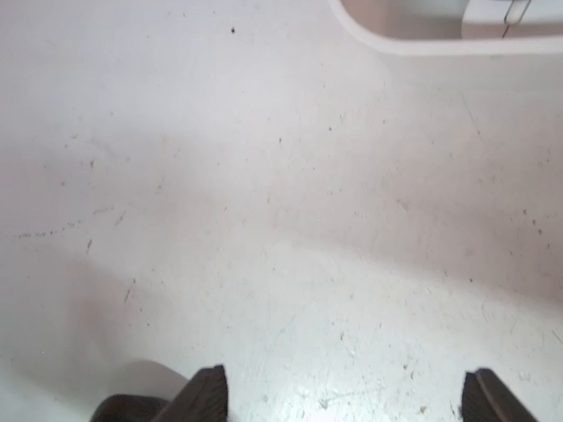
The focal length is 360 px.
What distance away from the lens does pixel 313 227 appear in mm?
226

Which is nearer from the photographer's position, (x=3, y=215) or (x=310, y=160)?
(x=310, y=160)

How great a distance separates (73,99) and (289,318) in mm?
273

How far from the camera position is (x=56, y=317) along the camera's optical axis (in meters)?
0.32

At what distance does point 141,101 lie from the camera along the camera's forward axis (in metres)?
0.31

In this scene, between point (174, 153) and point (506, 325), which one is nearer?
point (506, 325)

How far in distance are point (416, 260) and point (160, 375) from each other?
187 millimetres

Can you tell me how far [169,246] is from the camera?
0.28 meters

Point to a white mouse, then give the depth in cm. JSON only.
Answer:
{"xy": [559, 9], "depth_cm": 14.3}

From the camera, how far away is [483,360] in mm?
171

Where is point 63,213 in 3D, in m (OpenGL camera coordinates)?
(-0.174, 0.000, -0.337)

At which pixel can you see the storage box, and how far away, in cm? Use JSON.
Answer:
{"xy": [493, 47], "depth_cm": 12.7}

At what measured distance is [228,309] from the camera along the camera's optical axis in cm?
24.9

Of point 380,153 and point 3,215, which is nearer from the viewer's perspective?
point 380,153

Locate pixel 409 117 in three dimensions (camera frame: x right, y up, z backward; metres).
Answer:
(0.079, 0.053, -0.204)

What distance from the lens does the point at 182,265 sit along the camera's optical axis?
10.68 inches

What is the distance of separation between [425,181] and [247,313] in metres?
0.14

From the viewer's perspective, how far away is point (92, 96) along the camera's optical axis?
0.34m

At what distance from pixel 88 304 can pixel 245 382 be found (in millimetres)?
146
